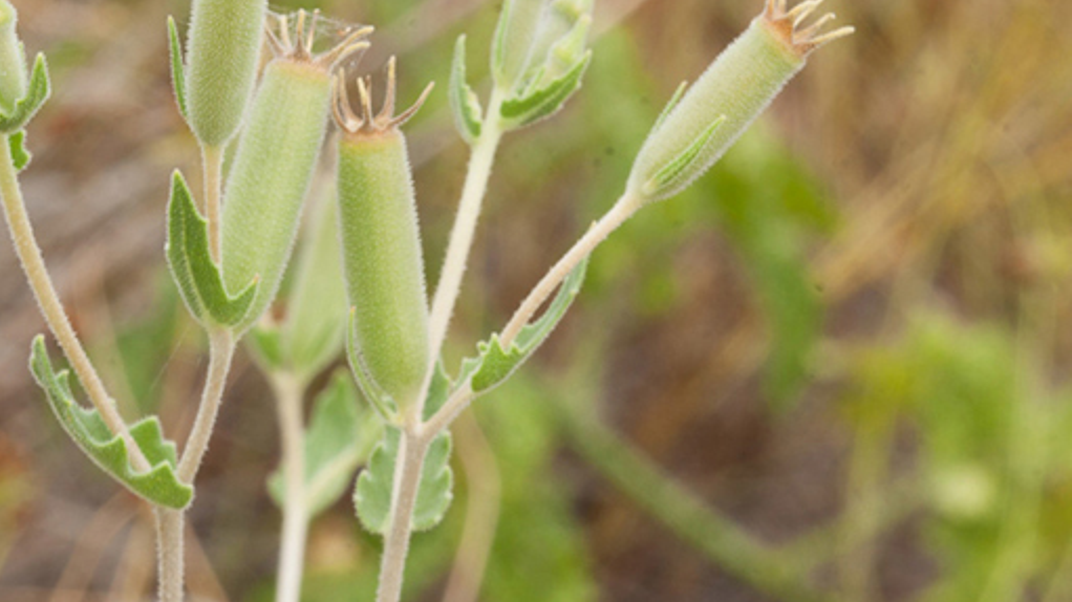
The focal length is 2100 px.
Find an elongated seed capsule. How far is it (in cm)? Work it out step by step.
Location: (380, 246)
Endpoints: (363, 82), (401, 410)
Apparent size = √((401 − 363)² + (410 − 82)²) = 330 px
True size ≈ 3.0 cm
Distance = focal length × true size / apparent size = 2100 × 3.0 / 330 = 19.1 cm
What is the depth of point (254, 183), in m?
0.186
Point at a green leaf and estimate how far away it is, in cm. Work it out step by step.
Location: (112, 443)
Endpoints: (28, 366), (187, 504)
Apparent size = √((187 − 28)² + (504 − 366)²) = 211 px
True size ≈ 1.8 cm
Distance = focal length × true size / apparent size = 2100 × 1.8 / 211 = 17.9 cm
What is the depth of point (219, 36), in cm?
18.2
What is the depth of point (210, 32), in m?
0.182
